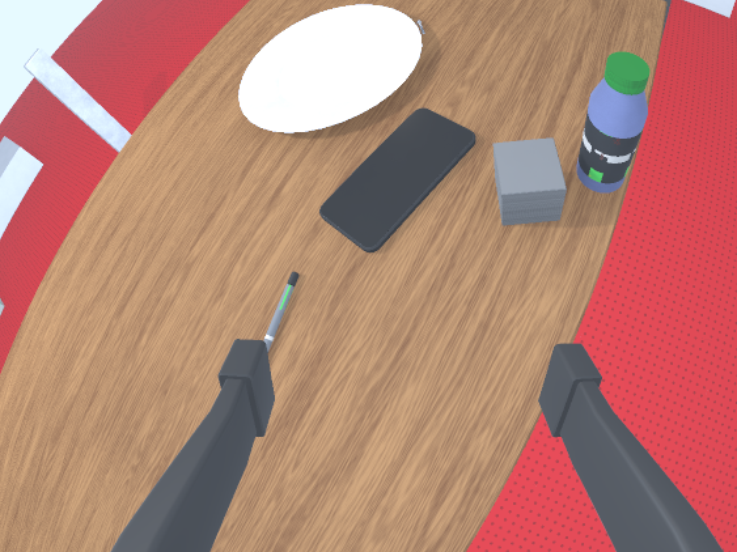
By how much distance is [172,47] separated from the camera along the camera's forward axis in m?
2.12

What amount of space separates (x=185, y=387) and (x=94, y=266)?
233 mm

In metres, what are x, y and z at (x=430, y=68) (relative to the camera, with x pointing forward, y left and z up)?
(0.431, -0.065, 0.225)

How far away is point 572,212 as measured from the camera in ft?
1.07

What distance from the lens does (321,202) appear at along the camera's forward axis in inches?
15.77

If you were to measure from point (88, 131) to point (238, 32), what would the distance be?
211.8 cm

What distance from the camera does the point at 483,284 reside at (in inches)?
12.90

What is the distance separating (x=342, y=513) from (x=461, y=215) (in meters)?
0.26

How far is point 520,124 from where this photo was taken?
0.37 meters

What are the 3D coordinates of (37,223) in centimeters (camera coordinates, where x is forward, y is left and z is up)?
(190.6, 183.5, 29.8)

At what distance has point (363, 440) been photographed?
0.31 metres

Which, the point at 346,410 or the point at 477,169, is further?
the point at 477,169

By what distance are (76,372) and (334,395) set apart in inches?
12.94

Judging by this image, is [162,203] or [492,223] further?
[162,203]

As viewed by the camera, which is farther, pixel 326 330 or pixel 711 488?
pixel 711 488

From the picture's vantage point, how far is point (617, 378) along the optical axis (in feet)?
3.01

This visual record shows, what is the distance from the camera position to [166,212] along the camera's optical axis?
461mm

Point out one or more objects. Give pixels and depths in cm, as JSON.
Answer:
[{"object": "phone", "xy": [397, 178], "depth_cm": 37.7}, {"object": "block", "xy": [529, 181], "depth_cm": 29.5}, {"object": "bottle", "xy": [613, 123], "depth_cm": 25.1}, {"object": "pen", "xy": [280, 309], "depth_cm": 36.2}, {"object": "plate", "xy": [329, 68], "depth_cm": 46.9}]
